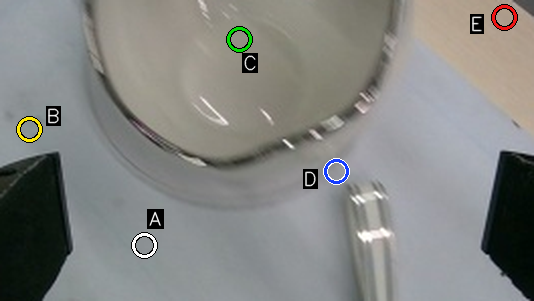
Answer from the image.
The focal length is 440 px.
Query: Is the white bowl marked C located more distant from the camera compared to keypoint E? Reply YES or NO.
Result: NO
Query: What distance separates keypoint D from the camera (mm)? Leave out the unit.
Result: 246
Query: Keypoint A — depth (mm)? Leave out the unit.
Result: 227
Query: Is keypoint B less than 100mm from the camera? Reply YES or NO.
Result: NO
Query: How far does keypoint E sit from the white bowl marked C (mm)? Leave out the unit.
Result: 184
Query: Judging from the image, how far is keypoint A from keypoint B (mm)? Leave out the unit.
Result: 95
